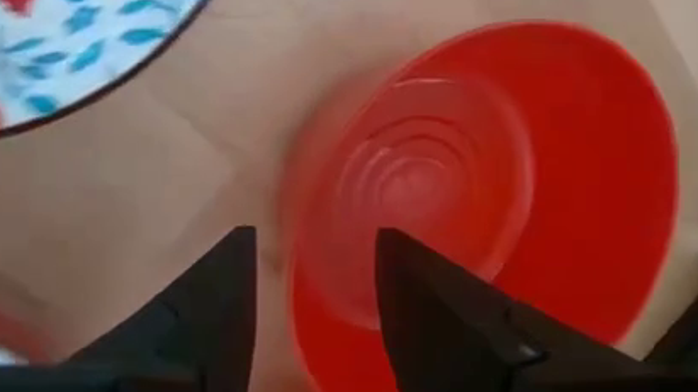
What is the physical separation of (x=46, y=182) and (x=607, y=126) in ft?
0.54

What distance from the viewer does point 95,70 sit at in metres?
0.09

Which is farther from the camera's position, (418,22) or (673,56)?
(673,56)

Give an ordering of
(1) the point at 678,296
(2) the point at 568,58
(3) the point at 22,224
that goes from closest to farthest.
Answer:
(3) the point at 22,224 < (2) the point at 568,58 < (1) the point at 678,296

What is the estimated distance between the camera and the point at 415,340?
3.55 inches

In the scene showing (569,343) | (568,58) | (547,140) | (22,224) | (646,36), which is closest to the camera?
(569,343)

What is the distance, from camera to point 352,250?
186 millimetres

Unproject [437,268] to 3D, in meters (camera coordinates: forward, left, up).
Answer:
(0.087, -0.013, -0.011)

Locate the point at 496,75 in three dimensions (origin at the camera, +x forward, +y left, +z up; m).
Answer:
(0.176, -0.045, 0.038)

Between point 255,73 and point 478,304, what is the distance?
0.344ft

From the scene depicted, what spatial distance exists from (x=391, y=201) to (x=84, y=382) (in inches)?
6.20

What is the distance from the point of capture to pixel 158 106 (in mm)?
148

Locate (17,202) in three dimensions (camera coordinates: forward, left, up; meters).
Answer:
(0.139, 0.091, -0.002)

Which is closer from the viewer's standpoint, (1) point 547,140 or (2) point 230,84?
(2) point 230,84

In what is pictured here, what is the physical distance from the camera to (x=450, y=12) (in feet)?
0.59

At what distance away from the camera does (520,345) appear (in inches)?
2.62

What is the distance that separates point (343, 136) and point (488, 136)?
0.172 ft

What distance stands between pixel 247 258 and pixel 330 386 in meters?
0.09

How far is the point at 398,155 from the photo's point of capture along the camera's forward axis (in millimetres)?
182

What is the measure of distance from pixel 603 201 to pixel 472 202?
40 mm

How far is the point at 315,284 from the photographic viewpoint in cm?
18.2

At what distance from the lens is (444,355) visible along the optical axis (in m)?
0.08

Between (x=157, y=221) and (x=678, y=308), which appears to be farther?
(x=678, y=308)
